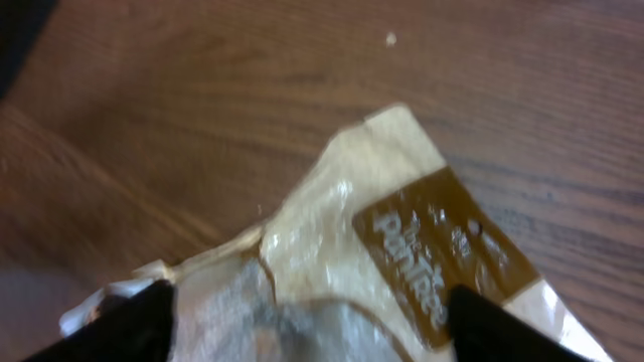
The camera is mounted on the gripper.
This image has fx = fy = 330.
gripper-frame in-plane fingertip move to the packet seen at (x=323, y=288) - Right: 0.2 centimetres / down: 3.8 centimetres.
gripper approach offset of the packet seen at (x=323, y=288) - 4.6 centimetres.
